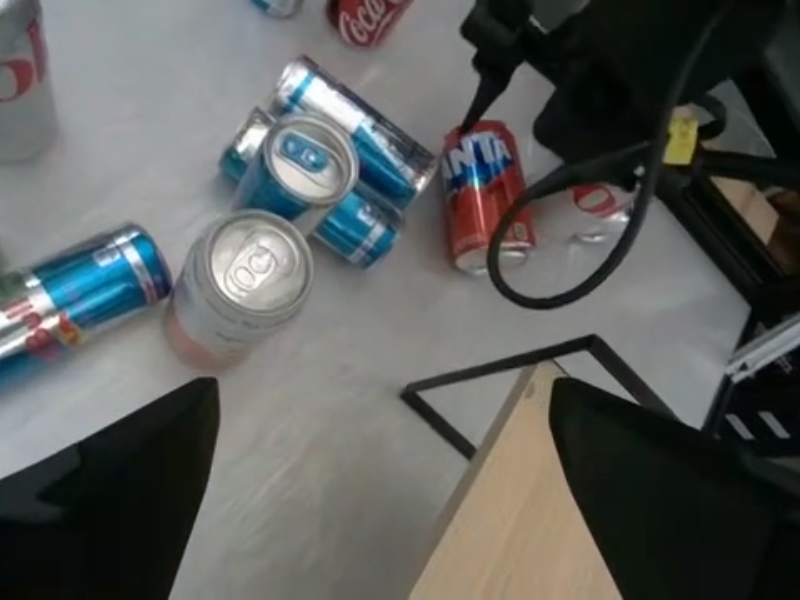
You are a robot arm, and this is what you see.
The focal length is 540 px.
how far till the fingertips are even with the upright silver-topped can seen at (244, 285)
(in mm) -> 149 millimetres.
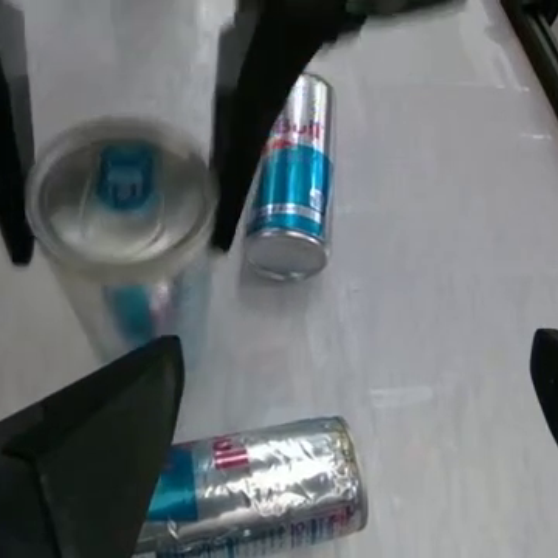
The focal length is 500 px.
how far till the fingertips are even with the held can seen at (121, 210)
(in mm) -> 37 millimetres.
